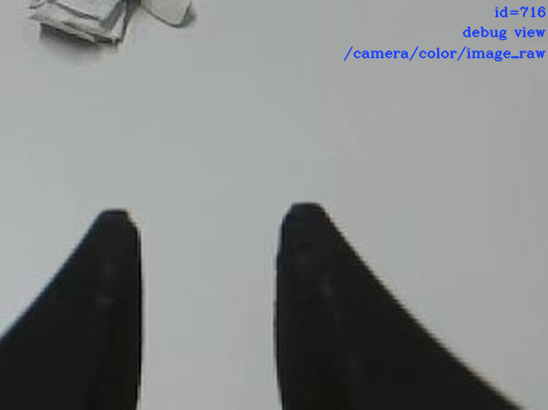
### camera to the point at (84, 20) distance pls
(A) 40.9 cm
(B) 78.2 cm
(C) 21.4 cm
(A) 40.9 cm

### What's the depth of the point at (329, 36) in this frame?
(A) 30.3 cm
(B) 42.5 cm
(B) 42.5 cm

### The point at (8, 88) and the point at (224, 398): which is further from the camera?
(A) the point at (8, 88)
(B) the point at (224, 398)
(A) the point at (8, 88)

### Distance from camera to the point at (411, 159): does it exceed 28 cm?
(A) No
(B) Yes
(B) Yes

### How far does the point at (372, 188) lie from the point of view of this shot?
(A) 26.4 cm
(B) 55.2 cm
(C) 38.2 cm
(C) 38.2 cm

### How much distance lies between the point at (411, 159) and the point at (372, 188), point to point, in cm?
2.4 cm

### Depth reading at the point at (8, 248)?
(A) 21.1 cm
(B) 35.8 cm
(B) 35.8 cm

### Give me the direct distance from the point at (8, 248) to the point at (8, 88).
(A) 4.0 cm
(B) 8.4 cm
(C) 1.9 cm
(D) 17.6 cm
(B) 8.4 cm

